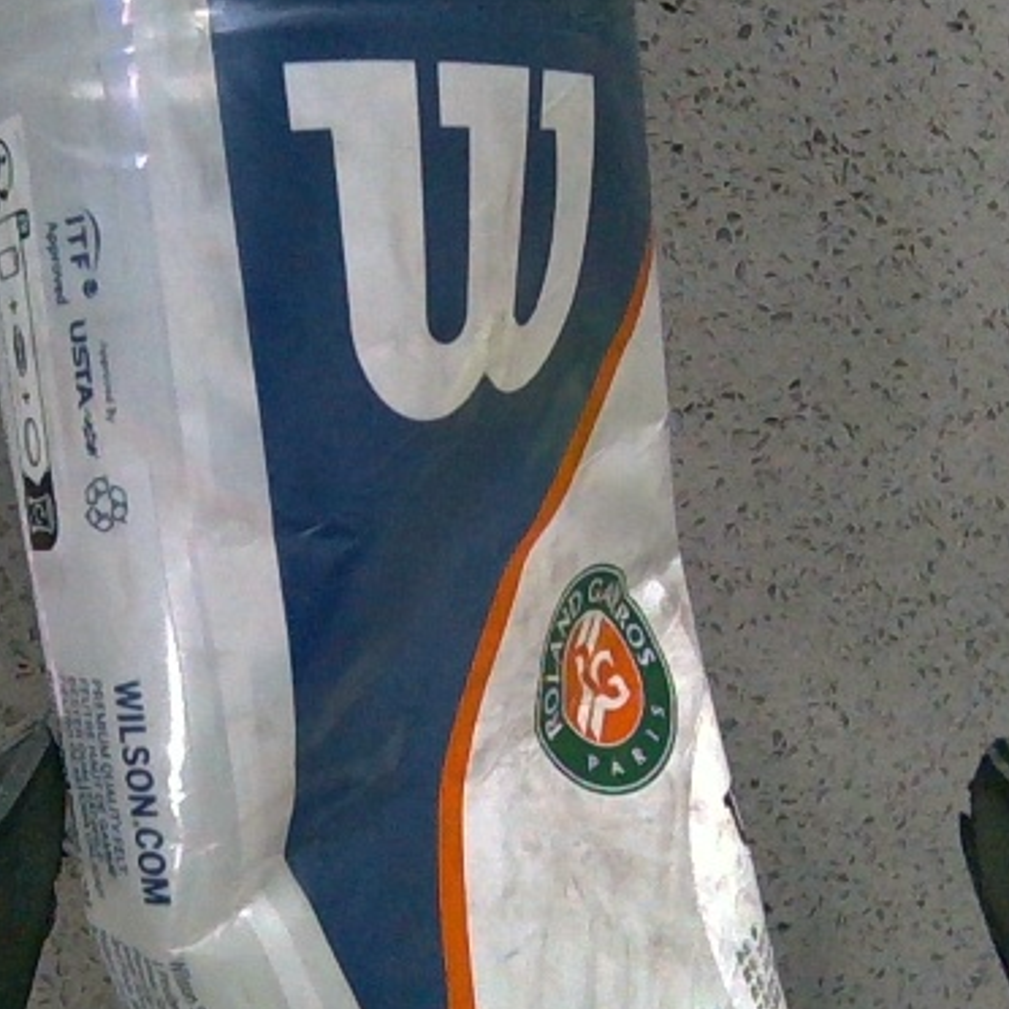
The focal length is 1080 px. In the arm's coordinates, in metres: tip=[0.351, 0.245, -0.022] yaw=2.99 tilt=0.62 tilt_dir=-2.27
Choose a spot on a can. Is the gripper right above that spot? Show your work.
Can: pixel (305, 117)
Spot straight below the gripper: (485, 760)
Gap right in the image ≈ -0.022 m
Gap up in the image ≈ 0.054 m
Image right, in the arm's axes = (cos(yaw), sin(yaw)) = (cos(2.99), sin(2.99)) = (-0.989, 0.151)
Image up, in the arm's axes = (-sin(yaw), cos(yaw)) = (-0.151, -0.989)
Move = gap right · image right + gap up · image up = -0.022 · (-0.989, 0.151) + 0.054 · (-0.151, -0.989) = (0.014, -0.057) m
Goal = tip + move = (0.351, 0.245) + (0.014, -0.057) = (0.365, 0.188) m
Length of the move = √(0.014² + (-0.057)²) = 0.059 m
Lined up (within 0.02 m)? 0.059 ≥ 0.02, so no
